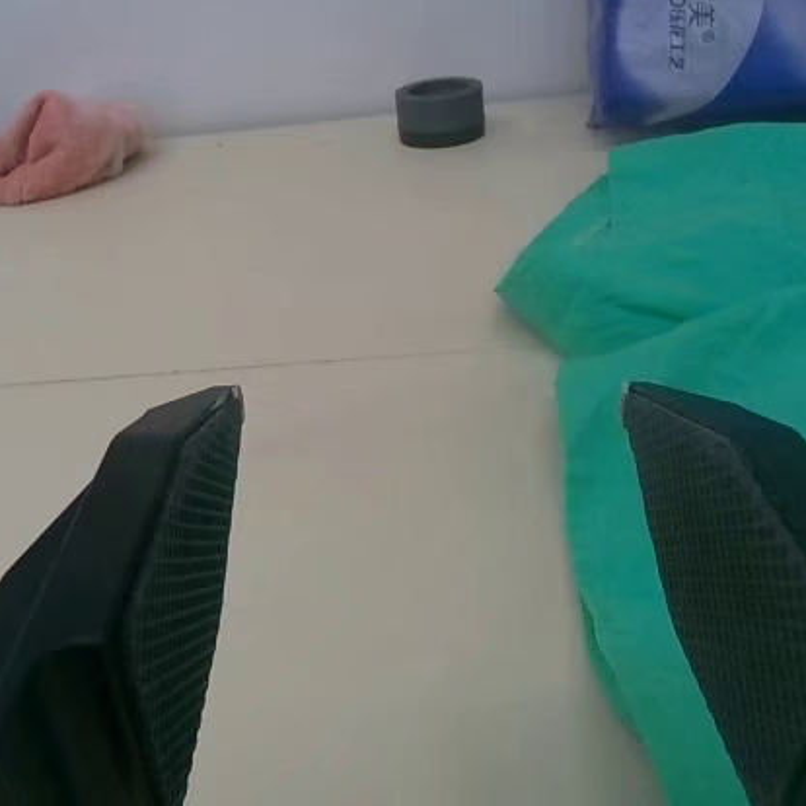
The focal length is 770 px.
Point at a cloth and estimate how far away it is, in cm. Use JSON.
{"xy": [63, 145], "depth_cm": 52.9}
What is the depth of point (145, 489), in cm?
7.3
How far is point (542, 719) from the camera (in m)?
0.16
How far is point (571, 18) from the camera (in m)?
0.56
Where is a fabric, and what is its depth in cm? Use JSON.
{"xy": [797, 275], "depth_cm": 28.1}
